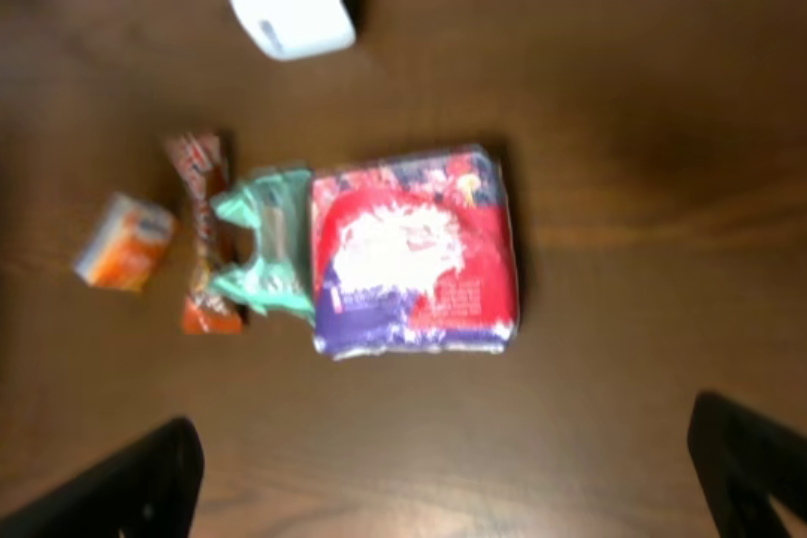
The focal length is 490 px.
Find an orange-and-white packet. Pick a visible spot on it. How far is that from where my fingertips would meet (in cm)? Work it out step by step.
Where the fingertips would meet: pixel (429, 445), depth ≈ 9.5 cm
Orange-and-white packet: pixel (117, 260), depth ≈ 38.7 cm
Ahead = object depth - fingertip depth = 38.7 - 9.5 = 29.2 cm
Right of the fingertips ≈ -25.2 cm
Down from the fingertips ≈ -4.0 cm
Total distance = √(ahead² + right² + down²) = √(29.2² + (-25.2)² + (-4.0)²) = 38.8 cm
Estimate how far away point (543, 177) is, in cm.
34.8
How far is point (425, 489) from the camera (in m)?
0.33
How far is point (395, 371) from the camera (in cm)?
35.4
